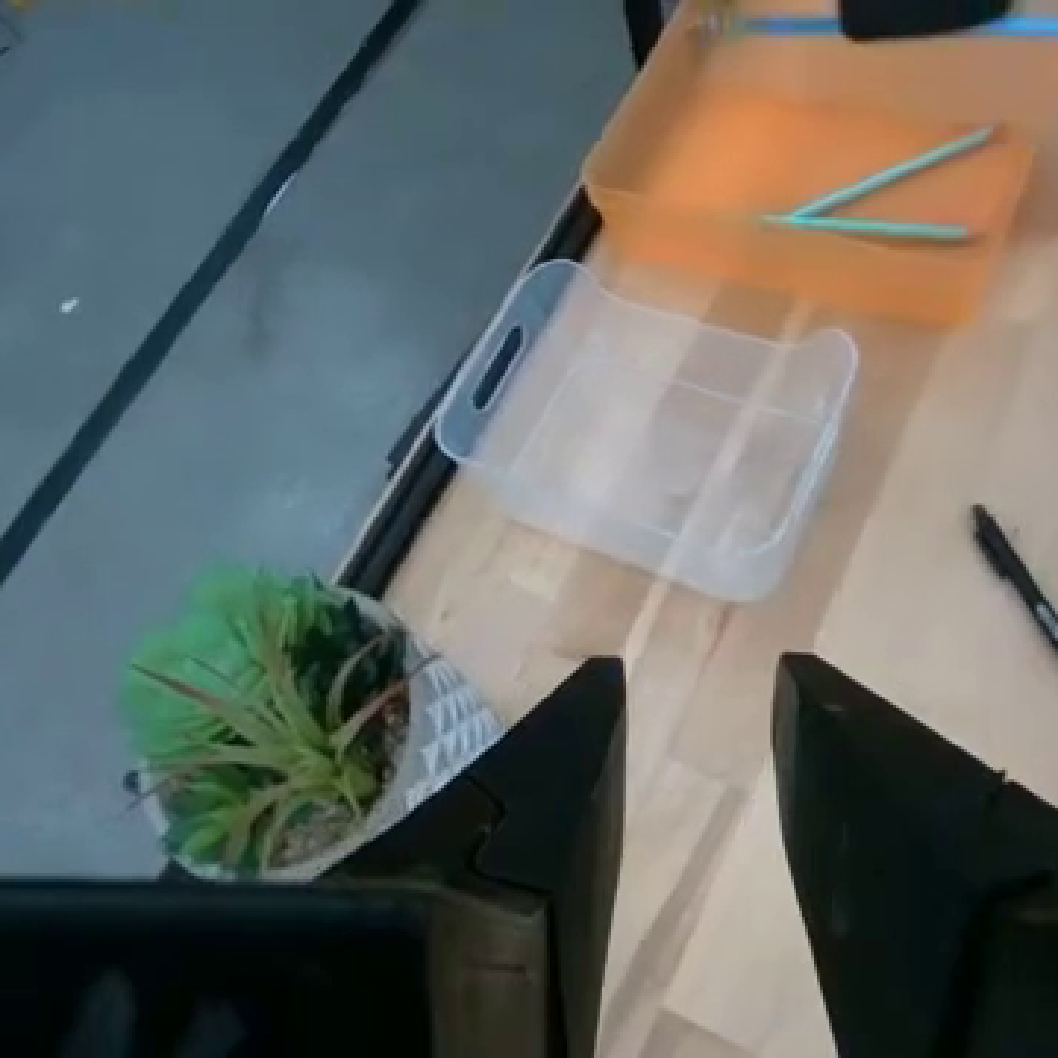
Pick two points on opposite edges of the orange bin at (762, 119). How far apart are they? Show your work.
True size: about 26.4 cm
Edges: (617, 111), (1025, 186)
Apparent size = sqrt((1025 - 617)^2 + (186 - 111)^2) = 415 px
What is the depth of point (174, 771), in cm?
35.9
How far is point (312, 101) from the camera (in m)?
2.10
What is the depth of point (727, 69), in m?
0.68
